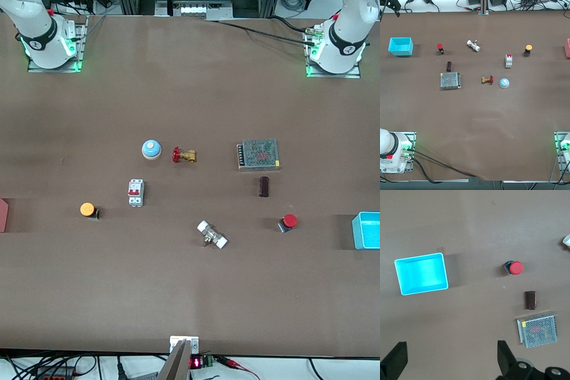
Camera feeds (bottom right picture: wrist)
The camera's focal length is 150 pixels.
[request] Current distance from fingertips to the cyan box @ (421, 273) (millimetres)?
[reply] 393 mm
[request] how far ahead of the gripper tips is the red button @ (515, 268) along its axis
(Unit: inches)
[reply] 11.3 in
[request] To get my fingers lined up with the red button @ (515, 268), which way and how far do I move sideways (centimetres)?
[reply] Right: 16.2 cm
